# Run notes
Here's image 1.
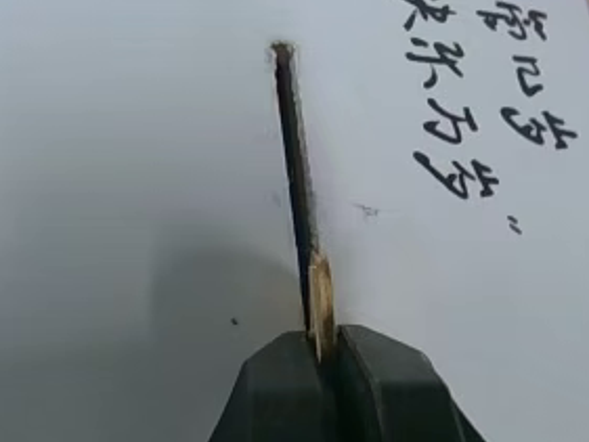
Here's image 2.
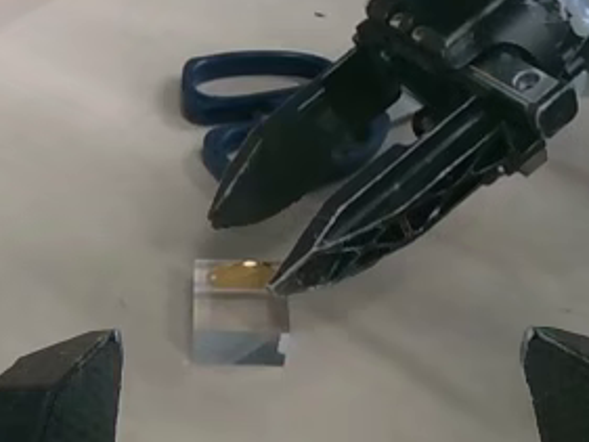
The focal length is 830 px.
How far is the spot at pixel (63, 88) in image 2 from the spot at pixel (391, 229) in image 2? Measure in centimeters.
16.4 cm
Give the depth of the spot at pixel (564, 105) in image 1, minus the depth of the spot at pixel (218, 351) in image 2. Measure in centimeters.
-10.1 cm
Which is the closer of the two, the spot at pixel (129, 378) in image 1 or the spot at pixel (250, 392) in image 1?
The spot at pixel (250, 392) in image 1
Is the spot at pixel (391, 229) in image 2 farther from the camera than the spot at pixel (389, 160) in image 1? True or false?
True
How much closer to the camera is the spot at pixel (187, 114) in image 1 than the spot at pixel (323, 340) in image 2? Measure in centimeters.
13.2 cm
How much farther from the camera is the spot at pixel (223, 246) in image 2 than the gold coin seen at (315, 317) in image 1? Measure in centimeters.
18.4 cm
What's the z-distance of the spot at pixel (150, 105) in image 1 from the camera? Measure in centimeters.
12.2 cm
